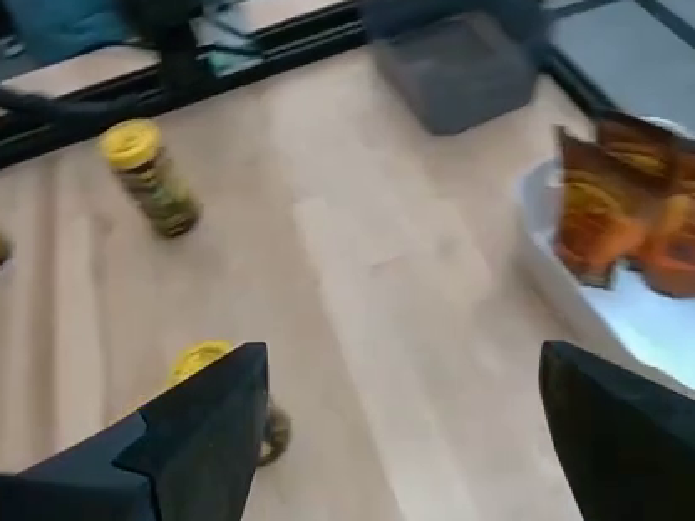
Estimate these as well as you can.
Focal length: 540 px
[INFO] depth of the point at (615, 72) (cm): 180.2
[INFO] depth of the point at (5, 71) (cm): 236.9
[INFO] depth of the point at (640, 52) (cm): 184.0
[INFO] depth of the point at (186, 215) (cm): 51.1
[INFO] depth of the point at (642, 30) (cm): 191.0
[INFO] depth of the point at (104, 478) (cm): 5.6
